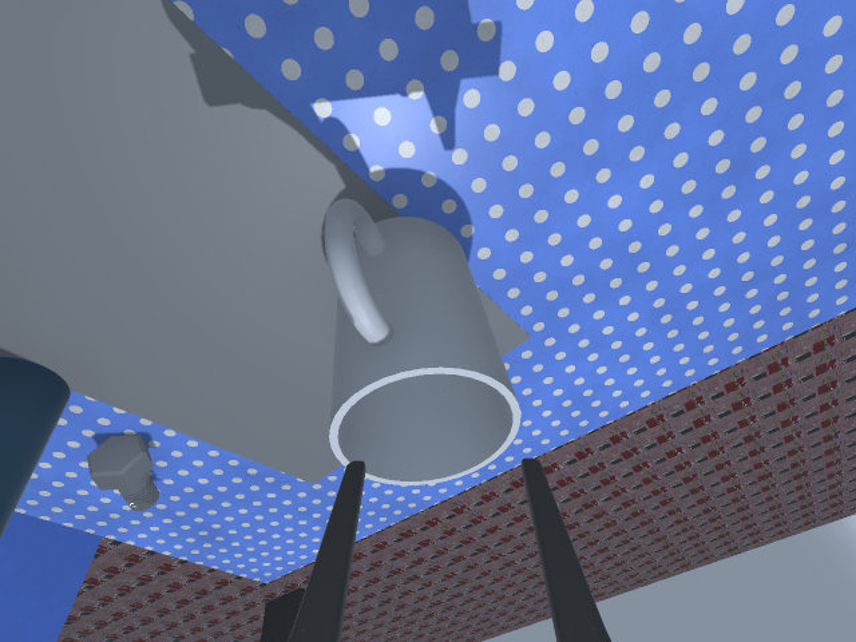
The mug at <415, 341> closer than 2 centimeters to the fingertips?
No.
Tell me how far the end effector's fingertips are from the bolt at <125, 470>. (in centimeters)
26.5 centimeters.
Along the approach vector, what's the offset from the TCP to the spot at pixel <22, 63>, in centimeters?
11.3 centimeters.
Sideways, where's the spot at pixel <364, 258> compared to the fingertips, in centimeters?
Left 3.4 centimeters.
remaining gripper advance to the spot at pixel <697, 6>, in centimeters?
14.5 centimeters.
